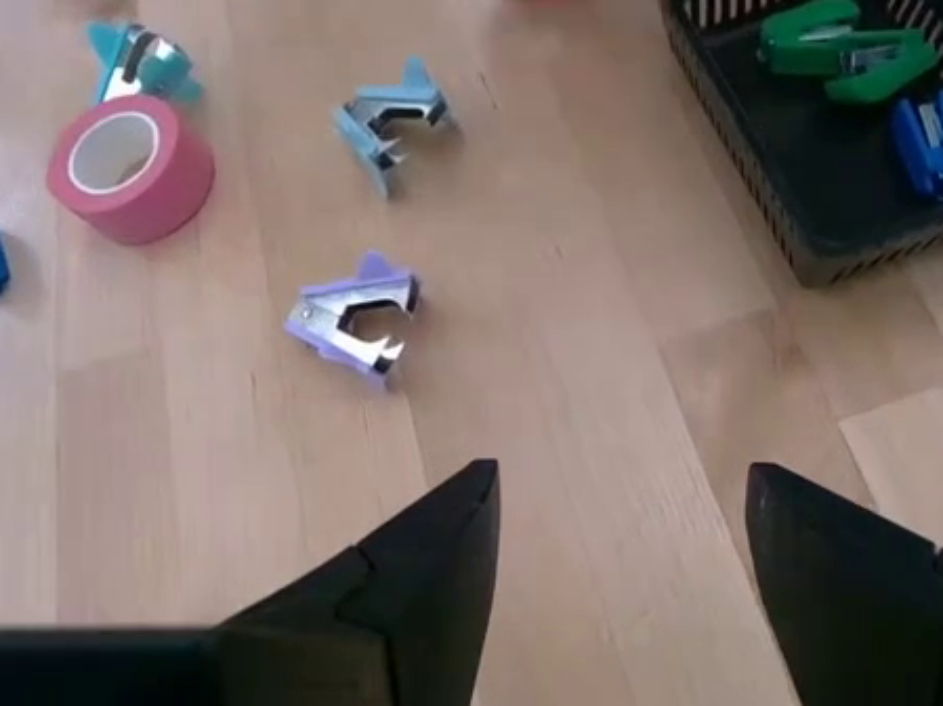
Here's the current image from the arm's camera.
Q: Which direction, right or left, would a robot push the lilac staple remover at 385,286 to get it to the pink tape roll?
A: left
Q: To bring the small blue staple remover at 145,64 to the lilac staple remover at 385,286, is the motion to the right or to the left in the image?
A: right
Q: Is the measured width of the pink tape roll above 10 cm? (Y/N)
A: N
Q: Which direction in the image, down or up, should the lilac staple remover at 385,286 be moved toward the small blue staple remover at 145,64?
A: up
Q: quick one: in the image, would the pink tape roll go down or up to get to the lilac staple remover at 385,286?
A: down
